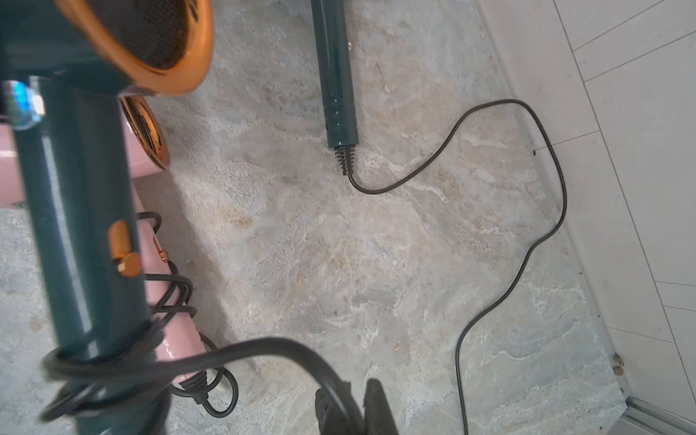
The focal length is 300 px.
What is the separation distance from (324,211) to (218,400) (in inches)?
8.13

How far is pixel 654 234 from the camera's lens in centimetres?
36.8

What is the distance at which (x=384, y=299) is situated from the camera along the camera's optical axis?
1.155 feet

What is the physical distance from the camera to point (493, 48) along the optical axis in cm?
41.5

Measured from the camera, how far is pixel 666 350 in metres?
0.424

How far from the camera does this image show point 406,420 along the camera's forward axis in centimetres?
35.4

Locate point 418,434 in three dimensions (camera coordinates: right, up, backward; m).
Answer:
(0.087, -0.250, -0.358)

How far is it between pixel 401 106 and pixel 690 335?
48.8cm

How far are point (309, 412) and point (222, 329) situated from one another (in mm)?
127

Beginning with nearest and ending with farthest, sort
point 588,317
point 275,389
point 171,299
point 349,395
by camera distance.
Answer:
point 349,395 < point 171,299 < point 275,389 < point 588,317

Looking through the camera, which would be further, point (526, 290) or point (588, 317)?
point (588, 317)

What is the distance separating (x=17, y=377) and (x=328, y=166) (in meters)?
0.320

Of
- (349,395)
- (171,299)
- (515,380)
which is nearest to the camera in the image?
(349,395)

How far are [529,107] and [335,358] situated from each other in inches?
16.23

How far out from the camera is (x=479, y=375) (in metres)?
0.389

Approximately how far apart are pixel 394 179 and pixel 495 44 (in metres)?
0.242

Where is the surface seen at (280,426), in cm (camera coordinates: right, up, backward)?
(-7.1, -20.6, -31.1)

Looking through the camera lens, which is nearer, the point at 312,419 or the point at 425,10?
the point at 312,419

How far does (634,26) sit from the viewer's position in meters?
0.299

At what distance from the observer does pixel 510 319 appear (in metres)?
0.409

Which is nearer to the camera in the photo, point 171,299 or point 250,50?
point 171,299

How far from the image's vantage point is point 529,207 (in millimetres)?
425

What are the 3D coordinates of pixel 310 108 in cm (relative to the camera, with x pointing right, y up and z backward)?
(-4.2, 11.2, -33.4)
